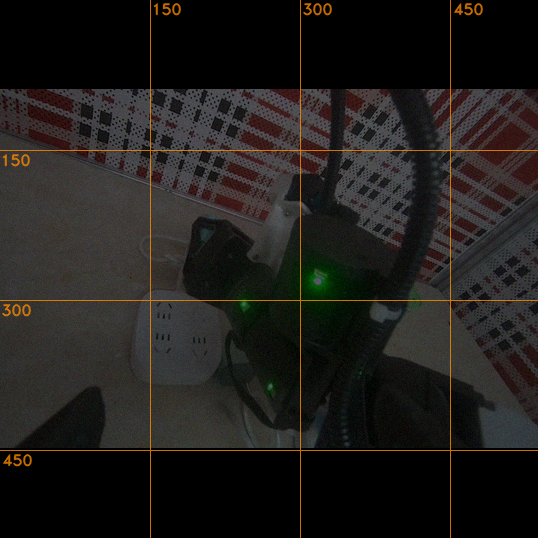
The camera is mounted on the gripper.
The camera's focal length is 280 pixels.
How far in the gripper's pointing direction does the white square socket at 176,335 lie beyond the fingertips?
Around 0.18 m to go.

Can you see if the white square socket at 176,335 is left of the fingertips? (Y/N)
Y

